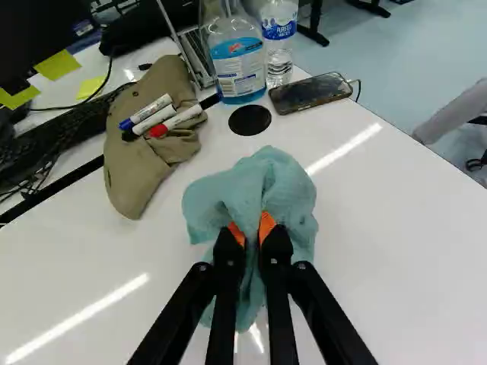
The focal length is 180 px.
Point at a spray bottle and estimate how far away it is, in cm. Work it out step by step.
Position in the image: (237, 61)
Edges: (209, 54), (262, 44)
Apparent size = sqrt((262 - 209)^2 + (54 - 44)^2) = 54 px
True size ≈ 9.6 cm
Depth = focal length * true size / apparent size = 180 * 9.6 / 54 = 32.0 cm
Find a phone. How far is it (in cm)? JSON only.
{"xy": [311, 91], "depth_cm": 38.0}
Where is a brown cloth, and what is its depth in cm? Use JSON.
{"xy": [148, 152], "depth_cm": 33.6}
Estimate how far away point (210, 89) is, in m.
0.436
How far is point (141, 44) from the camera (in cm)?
59.4
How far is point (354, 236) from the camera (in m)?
0.251
